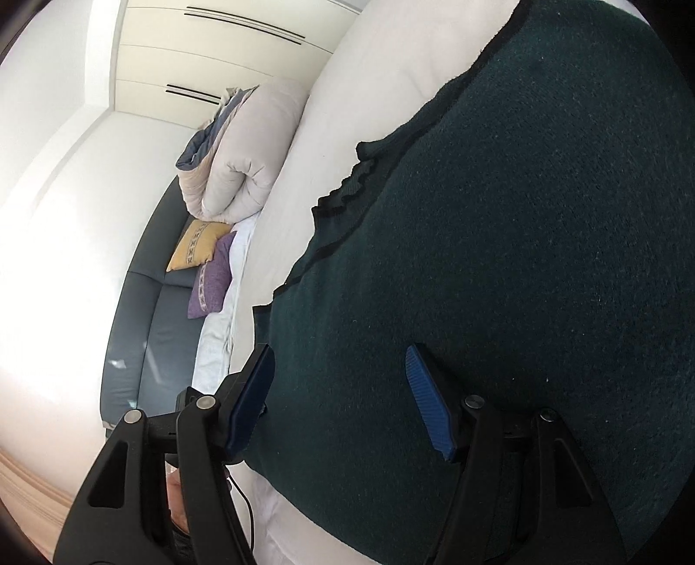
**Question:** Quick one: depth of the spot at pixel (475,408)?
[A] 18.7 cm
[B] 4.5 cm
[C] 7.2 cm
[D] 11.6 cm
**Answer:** C

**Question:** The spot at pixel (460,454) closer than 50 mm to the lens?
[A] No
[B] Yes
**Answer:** A

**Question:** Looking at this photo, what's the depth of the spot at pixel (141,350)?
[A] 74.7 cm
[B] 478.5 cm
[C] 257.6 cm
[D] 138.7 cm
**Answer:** D

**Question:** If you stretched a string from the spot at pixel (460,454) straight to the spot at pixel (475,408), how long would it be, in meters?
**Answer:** 0.016 m

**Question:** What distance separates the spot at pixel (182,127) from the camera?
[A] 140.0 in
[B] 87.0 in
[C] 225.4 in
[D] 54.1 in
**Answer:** B

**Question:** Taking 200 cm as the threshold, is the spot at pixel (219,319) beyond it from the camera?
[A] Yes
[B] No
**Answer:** B

